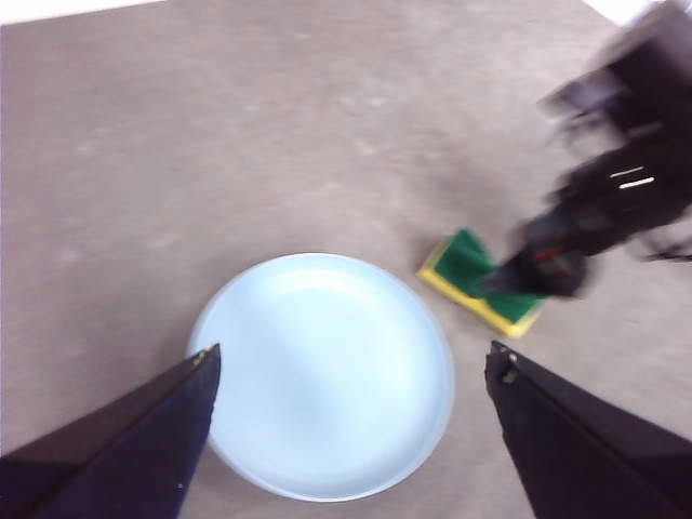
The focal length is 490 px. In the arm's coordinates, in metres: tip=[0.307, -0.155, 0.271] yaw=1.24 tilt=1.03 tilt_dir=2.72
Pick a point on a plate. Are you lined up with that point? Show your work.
Plate: at (325, 373)
Going straight down, the gripper lands: below the image
Gap right in the image ≈ 0.015 m
Gap up in the image ≈ 0.114 m
Image right, in the arm's axes = (cos(yaw), sin(yaw)) = (cos(1.24), sin(1.24)) = (0.325, 0.946)
Image up, in the arm's axes = (-sin(yaw), cos(yaw)) = (-0.946, 0.325)
Move = gap right × image right + gap up × image up = 0.015 × (0.325, 0.946) + 0.114 × (-0.946, 0.325) = (-0.103, 0.051) m
Target = tip + move = (0.307, -0.155) + (-0.103, 0.051) = (0.204, -0.104) m
Length of the move = √((-0.103)² + 0.051²) = 0.115 m
Lined up (within 0.02 m)? 0.115 ≥ 0.02, so no
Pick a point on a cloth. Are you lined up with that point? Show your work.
Cloth: at (470, 276)
Going straight down, the gripper lands: below the image
Gap right in the image ≈ 0.144 m
Gap up in the image ≈ 0.208 m
Image right, in the arm's axes = (cos(yaw), sin(yaw)) = (cos(1.24), sin(1.24)) = (0.325, 0.946)
Image up, in the arm's axes = (-sin(yaw), cos(yaw)) = (-0.946, 0.325)
Move = gap right × image right + gap up × image up = 0.144 × (0.325, 0.946) + 0.208 × (-0.946, 0.325) = (-0.150, 0.204) m
Target = tip + move = (0.307, -0.155) + (-0.150, 0.204) = (0.157, 0.049) m
Length of the move = √((-0.150)² + 0.204²) = 0.253 m
Lined up (within 0.02 m)? 0.253 ≥ 0.02, so no
